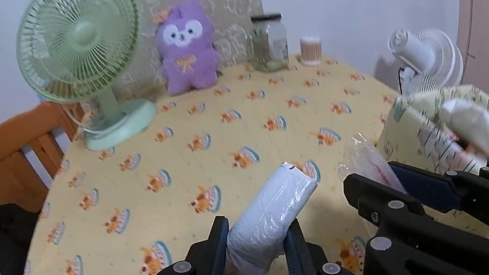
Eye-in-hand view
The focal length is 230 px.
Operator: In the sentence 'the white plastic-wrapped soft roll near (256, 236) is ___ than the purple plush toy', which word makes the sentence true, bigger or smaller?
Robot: Smaller.
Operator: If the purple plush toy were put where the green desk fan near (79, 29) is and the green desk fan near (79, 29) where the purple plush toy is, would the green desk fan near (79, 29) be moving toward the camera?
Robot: No.
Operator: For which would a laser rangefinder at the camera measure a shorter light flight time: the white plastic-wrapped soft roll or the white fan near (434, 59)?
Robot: The white plastic-wrapped soft roll.
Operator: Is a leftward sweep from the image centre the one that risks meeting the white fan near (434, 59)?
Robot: No.
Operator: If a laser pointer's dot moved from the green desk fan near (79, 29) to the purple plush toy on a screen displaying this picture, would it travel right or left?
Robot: Right.
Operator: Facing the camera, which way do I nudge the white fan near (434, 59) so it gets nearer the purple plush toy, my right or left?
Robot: Right.
